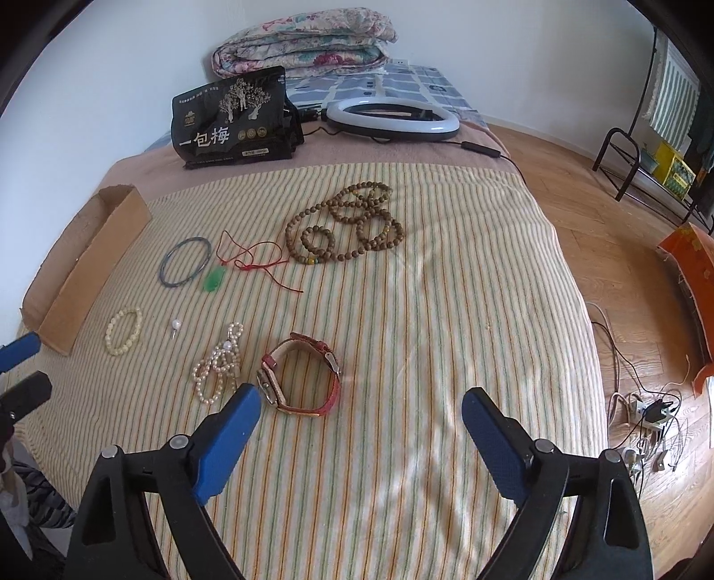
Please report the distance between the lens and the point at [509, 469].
Its depth is about 0.064 meters.
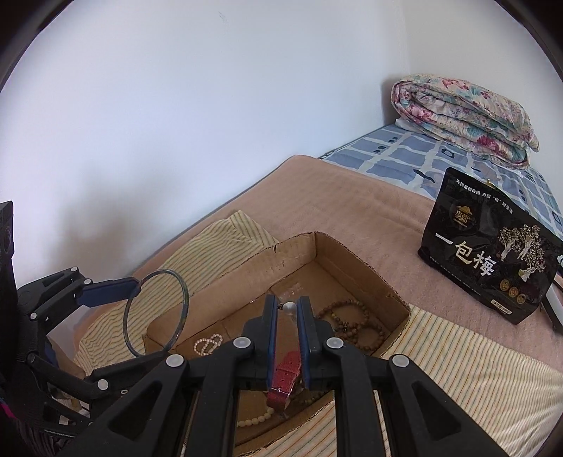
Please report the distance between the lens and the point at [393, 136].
Its depth is about 0.748 meters.
